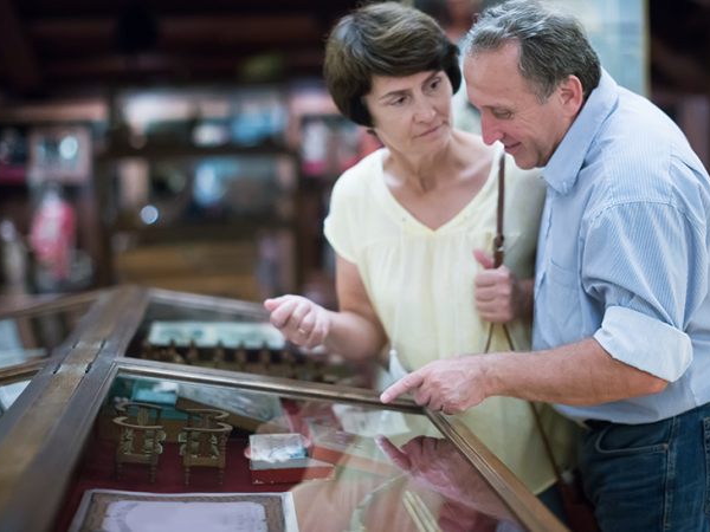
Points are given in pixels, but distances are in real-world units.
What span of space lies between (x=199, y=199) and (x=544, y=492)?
4.46 metres

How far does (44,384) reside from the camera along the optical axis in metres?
1.04

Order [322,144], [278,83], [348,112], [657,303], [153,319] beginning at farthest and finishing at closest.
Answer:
[322,144] → [278,83] → [153,319] → [348,112] → [657,303]

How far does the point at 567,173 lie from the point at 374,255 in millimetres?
554

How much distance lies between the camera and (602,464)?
4.46 feet

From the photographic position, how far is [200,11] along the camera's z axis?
714 centimetres

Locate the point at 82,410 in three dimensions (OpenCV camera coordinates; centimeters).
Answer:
(-38, 20, 94)

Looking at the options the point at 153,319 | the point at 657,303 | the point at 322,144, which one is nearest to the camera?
the point at 657,303

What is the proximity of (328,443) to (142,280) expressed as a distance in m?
3.56

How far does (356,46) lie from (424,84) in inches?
6.5

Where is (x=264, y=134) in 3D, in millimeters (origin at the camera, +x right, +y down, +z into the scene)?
(-692, -1010, 5193)

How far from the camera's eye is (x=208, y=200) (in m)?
5.52

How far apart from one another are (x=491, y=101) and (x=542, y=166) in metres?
0.20

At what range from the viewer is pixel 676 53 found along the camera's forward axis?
655 centimetres

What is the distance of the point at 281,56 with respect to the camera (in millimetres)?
5347

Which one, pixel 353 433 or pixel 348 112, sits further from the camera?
pixel 348 112

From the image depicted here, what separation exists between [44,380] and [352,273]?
816 mm

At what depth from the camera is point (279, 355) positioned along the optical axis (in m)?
1.88

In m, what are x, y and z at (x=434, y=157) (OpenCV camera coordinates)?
(0.19, -0.26, 1.62)

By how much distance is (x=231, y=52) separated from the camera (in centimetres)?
744

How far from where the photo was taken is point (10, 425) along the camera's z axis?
0.85 m

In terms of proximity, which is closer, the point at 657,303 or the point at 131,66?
the point at 657,303
